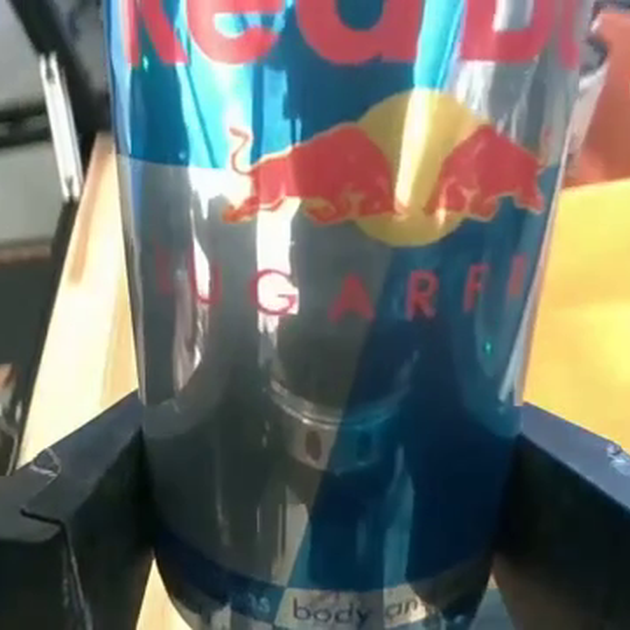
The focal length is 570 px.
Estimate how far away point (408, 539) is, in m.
0.071
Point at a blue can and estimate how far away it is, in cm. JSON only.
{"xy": [343, 128], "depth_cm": 5.6}
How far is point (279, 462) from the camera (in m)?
0.068
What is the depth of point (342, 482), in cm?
6.7
